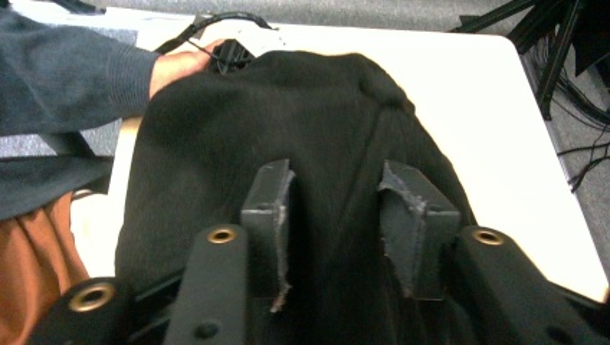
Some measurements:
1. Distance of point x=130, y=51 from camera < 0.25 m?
No
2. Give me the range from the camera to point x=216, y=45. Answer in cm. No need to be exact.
Roughly 33 cm
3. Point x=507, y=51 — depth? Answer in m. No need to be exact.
Roughly 0.54 m
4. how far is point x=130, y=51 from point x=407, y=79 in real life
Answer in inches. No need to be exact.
Roughly 15 in
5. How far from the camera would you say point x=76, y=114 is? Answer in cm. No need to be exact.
Roughly 35 cm
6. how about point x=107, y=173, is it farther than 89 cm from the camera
No
